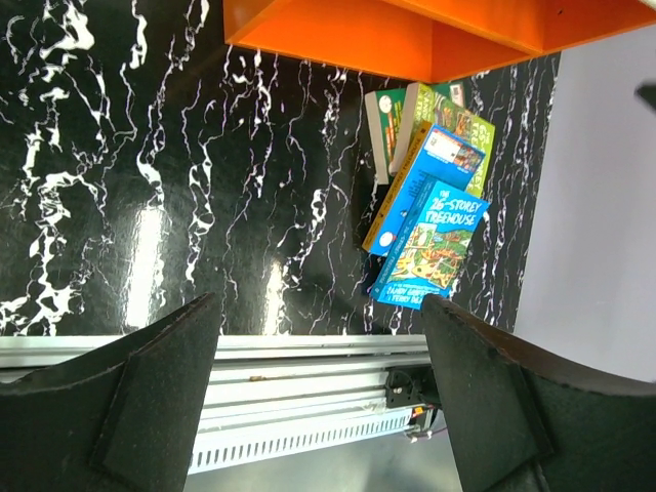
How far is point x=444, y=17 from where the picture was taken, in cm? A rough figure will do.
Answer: around 38 centimetres
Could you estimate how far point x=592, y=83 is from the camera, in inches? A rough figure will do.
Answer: around 33 inches
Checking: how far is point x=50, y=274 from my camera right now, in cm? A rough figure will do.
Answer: around 38 centimetres
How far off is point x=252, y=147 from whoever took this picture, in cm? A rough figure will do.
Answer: around 48 centimetres
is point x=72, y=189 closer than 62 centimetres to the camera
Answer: yep
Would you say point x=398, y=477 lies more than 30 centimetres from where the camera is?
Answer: yep
